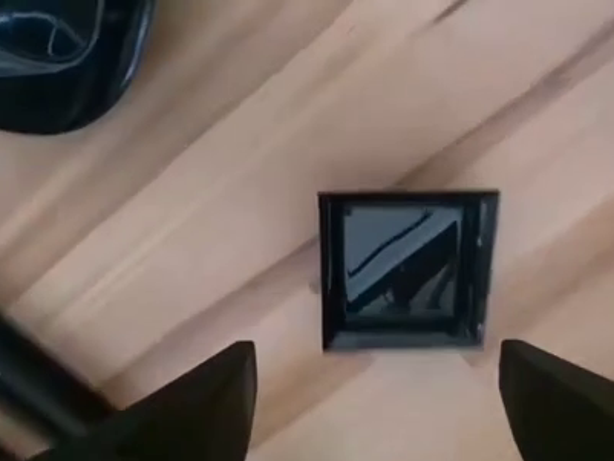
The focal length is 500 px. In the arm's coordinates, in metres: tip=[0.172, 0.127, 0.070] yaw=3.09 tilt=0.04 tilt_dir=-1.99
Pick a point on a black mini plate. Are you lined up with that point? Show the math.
Black mini plate: at (406, 242)
Where the gripper would land: (362, 267)
Gap right in the picture ≈ 0.016 m
Gap up in the picture ≈ 0.010 m
Picture right, in the arm's axes = (cos(yaw), sin(yaw)) = (cos(3.09), sin(3.09)) = (-0.999, 0.052)
Picture up, in the arm's axes = (-sin(yaw), cos(yaw)) = (-0.052, -0.999)
Move = gap right · picture right + gap up · picture up = 0.016 · (-0.999, 0.052) + 0.010 · (-0.052, -0.999) = (-0.017, -0.009) m
Goal = tip + move = (0.172, 0.127) + (-0.017, -0.009) = (0.155, 0.118) m
Distance to move = √((-0.017)² + (-0.009)²) = 0.019 m
Lined up (within 0.02 m)? 0.019 < 0.02, so yes
